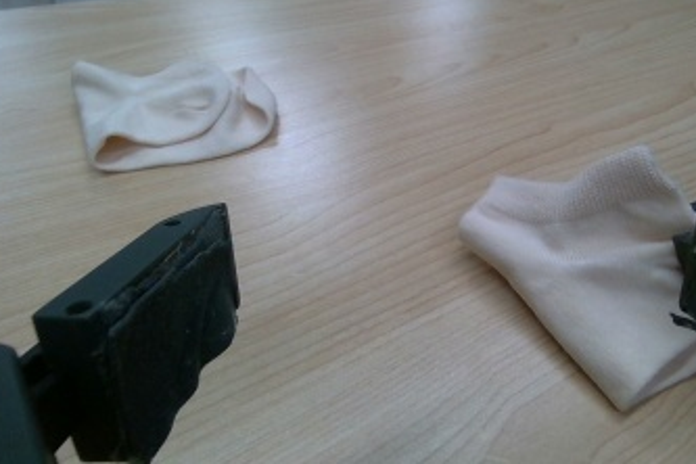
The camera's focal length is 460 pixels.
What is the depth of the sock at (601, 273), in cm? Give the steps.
Physical span ≈ 6.1 cm
Opposite edges: (545, 325), (682, 200)
Span in pixels = sqrt((682 - 545)^2 + (325 - 200)^2) = 185 px
Depth = focal length * physical span / span in pixels = 460 * 6.1 / 185 = 15.2 cm
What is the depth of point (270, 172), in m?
0.225
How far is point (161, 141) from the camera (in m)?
0.232
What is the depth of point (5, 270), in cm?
17.4
